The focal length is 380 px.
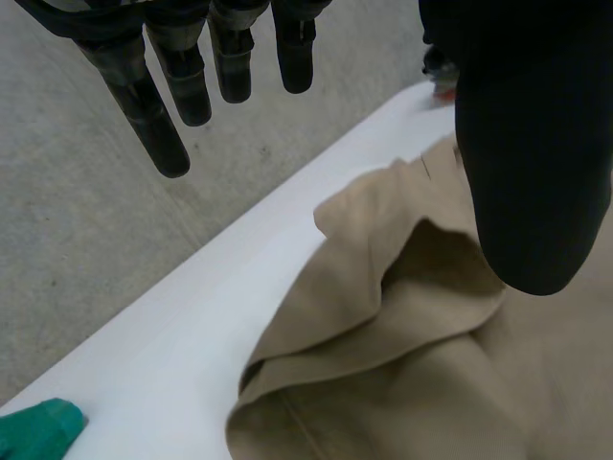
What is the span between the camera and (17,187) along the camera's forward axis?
20.59 inches

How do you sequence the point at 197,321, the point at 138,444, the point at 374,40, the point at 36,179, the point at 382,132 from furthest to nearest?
the point at 374,40 → the point at 382,132 → the point at 36,179 → the point at 197,321 → the point at 138,444

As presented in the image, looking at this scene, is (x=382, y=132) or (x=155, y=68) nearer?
(x=155, y=68)

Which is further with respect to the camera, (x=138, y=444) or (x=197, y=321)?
(x=197, y=321)

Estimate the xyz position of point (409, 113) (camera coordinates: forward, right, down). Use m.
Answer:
(0.738, 0.201, -0.236)

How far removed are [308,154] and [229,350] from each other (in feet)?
1.698

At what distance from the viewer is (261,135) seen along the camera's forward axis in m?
0.735

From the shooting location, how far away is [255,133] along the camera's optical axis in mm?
726

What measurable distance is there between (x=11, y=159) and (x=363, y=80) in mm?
693

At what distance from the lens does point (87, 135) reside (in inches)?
22.22

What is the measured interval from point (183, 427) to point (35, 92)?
1.641ft

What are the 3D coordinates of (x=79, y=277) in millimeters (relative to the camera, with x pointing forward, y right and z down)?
(579, -352, 69)

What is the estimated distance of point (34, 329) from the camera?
0.551 meters

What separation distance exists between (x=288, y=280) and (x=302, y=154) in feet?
1.370

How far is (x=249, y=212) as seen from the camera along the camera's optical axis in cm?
71.8

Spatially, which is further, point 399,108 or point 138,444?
point 399,108

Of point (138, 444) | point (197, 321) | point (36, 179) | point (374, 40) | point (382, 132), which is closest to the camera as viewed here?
point (138, 444)

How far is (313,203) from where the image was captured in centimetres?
58.9

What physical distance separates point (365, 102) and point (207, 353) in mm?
695

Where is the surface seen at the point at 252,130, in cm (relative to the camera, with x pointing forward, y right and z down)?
(72.3, -10.6, -19.7)

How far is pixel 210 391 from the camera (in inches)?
13.51

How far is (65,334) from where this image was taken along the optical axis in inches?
22.62

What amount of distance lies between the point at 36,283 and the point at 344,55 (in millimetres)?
728
